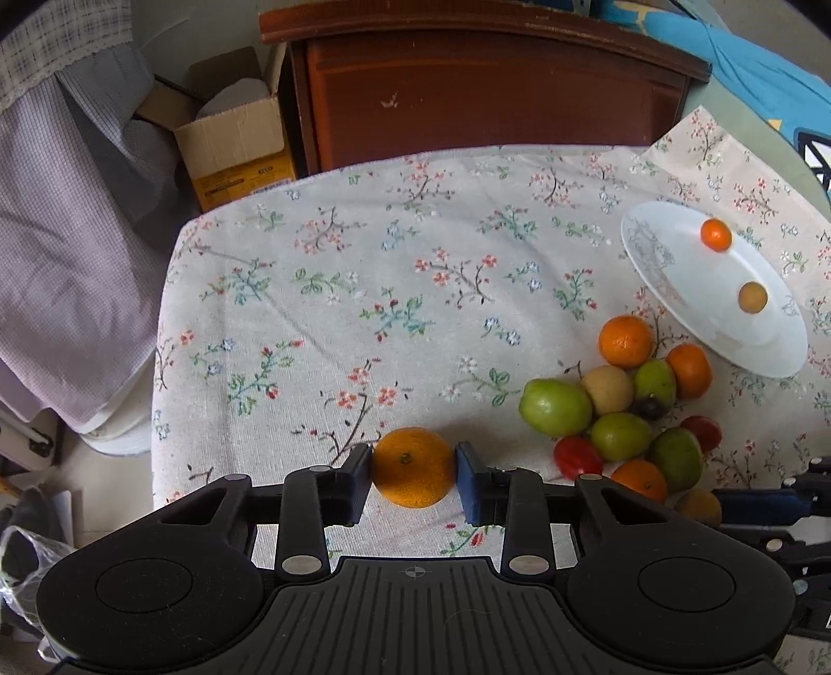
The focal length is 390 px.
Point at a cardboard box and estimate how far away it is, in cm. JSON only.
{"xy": [235, 153], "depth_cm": 36.2}
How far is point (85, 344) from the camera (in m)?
0.336
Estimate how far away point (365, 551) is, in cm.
15.0
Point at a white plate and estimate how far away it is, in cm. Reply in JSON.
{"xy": [694, 280], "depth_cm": 25.1}
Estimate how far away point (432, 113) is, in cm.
29.2
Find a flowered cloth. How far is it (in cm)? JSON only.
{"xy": [336, 310], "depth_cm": 23.0}
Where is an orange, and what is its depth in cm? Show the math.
Location: (414, 462)
Endpoints: (413, 427), (413, 508)
Size in the image = 508 − 427 = 81 px
True size ≈ 3.1 cm
Depth = focal length × true size ÷ size in the image = 390 × 3.1 ÷ 81 = 14.9 cm
